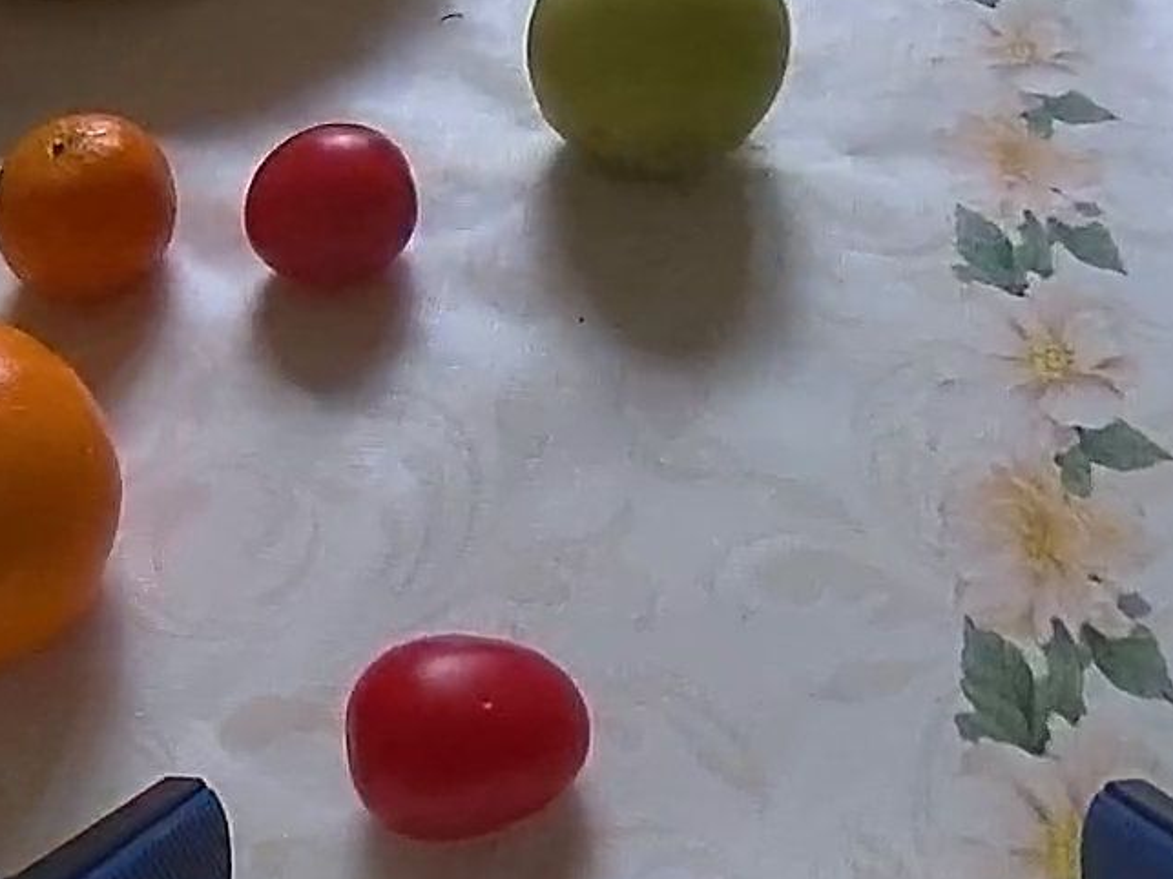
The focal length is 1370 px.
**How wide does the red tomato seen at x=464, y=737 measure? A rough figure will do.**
about 3 centimetres

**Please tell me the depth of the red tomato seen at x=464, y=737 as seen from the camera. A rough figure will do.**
about 18 centimetres

